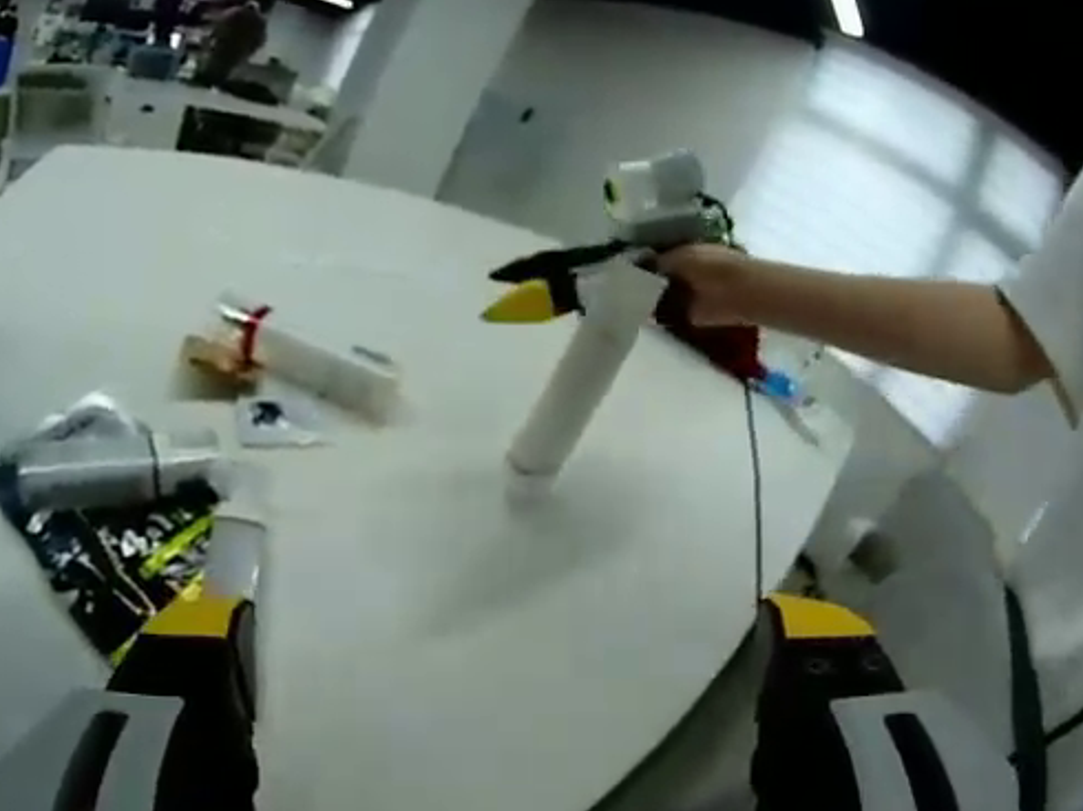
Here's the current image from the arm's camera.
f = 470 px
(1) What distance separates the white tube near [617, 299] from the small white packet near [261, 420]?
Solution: ~0.246 m
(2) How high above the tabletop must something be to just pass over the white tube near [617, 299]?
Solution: ~0.180 m
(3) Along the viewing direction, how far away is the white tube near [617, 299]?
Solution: ~0.268 m
